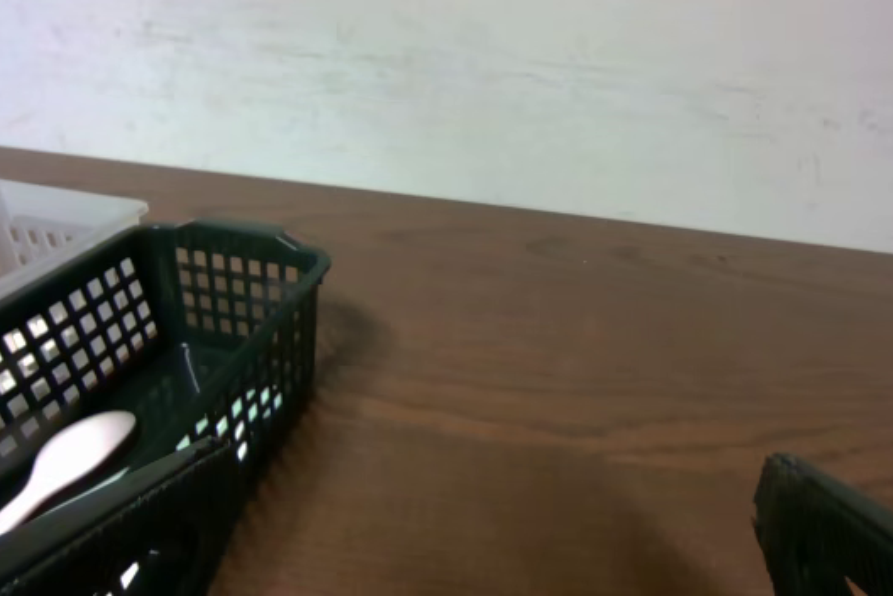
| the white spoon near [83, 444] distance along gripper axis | 14.9 cm |
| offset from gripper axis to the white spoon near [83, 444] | left 21.3 cm, down 11.9 cm |
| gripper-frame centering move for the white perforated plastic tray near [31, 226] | left 30.2 cm, down 3.8 cm |
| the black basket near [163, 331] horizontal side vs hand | left |
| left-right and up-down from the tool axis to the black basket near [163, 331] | left 21.5 cm, down 9.9 cm |
